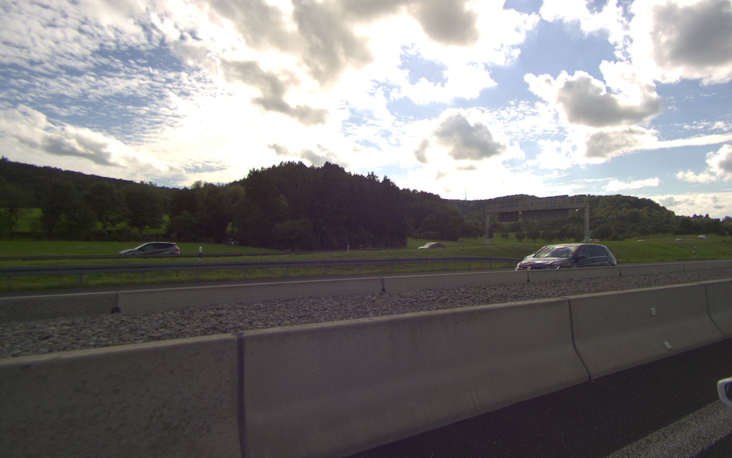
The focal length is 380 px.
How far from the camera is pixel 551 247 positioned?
38474 mm

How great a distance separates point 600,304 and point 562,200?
6890 centimetres

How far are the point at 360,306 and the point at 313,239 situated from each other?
7143 cm

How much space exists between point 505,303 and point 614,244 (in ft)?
163

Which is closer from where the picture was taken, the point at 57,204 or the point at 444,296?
the point at 444,296

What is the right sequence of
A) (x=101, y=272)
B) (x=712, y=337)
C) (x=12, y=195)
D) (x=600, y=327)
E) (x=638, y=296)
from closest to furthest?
(x=600, y=327)
(x=638, y=296)
(x=712, y=337)
(x=101, y=272)
(x=12, y=195)

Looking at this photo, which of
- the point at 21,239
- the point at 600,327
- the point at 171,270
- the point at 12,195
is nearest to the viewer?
the point at 600,327

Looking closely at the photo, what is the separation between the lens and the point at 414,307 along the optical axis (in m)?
4.48

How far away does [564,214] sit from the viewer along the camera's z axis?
65661 mm

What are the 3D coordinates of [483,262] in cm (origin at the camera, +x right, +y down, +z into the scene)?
(899, 244, 2887)

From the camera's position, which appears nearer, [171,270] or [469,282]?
[469,282]

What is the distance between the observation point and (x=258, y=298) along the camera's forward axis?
500 cm

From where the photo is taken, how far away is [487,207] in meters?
77.2

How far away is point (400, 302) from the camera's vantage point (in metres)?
4.76

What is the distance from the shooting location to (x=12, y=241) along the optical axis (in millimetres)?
50089

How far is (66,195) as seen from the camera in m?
64.1

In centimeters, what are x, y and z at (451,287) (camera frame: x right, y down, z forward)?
(138, 90, 610)

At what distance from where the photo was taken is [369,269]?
20.3 m

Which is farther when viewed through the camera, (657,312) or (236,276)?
(236,276)

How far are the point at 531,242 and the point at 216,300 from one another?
40.2 meters

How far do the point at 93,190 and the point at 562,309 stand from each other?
85.6 metres

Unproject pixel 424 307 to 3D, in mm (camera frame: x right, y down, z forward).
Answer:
(687, 893, 4449)

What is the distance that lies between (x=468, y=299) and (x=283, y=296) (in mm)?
2497
